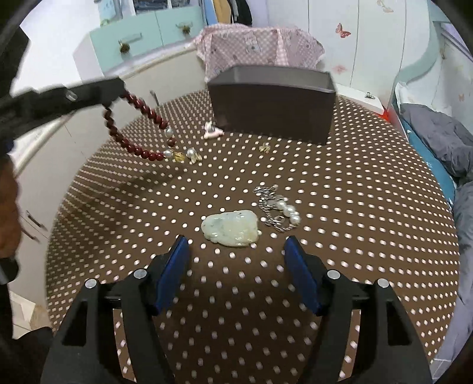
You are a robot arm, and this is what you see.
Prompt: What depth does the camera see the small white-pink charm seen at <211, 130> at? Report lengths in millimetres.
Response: The small white-pink charm seen at <211, 130> sits about 224 mm away.

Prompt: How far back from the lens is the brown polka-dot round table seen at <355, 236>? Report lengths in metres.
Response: About 0.122 m from the camera.

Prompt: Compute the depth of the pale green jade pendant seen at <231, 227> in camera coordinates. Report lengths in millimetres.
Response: Roughly 135 mm from the viewpoint.

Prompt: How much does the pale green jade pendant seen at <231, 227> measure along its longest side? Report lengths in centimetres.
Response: close to 4.3 cm

